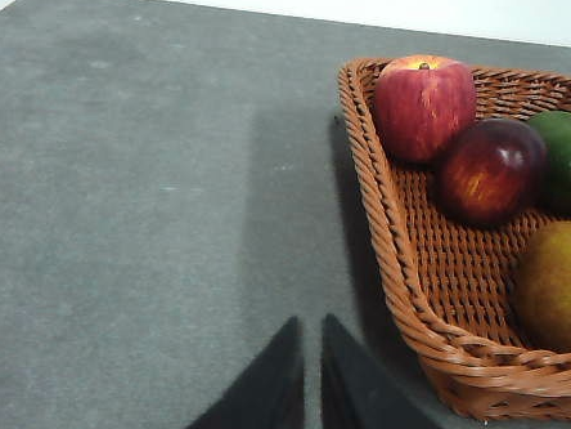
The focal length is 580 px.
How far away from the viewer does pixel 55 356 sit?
0.26 meters

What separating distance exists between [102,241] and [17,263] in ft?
0.14

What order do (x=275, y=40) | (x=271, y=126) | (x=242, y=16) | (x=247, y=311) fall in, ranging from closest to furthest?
(x=247, y=311), (x=271, y=126), (x=275, y=40), (x=242, y=16)

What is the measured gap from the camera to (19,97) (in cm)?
45.5

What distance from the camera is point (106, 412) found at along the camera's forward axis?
23.8cm

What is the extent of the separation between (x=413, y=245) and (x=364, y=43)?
38.6cm

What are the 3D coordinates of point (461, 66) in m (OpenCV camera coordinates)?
(0.117, -0.099, 0.383)

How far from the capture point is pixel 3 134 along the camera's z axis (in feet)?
1.33

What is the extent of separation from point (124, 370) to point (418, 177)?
0.23 meters

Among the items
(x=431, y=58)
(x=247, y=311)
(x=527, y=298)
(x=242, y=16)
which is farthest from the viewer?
(x=242, y=16)

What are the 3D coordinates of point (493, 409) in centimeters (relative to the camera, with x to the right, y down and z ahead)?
(8.4, 7.8, 23.6)

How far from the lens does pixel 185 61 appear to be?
1.806 feet

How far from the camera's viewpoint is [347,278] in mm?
316

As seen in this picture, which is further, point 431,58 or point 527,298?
point 431,58

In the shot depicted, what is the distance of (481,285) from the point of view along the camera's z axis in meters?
0.31

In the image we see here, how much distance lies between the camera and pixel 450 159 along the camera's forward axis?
0.34 m

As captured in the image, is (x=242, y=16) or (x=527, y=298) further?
(x=242, y=16)

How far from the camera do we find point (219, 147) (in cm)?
42.2

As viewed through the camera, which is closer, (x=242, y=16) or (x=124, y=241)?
(x=124, y=241)

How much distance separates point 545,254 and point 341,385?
0.21 metres

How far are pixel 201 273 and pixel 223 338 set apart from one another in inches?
1.82

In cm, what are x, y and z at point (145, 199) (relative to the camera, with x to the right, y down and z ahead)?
(-8.5, -1.0, 36.0)

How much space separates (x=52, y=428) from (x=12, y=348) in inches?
1.85
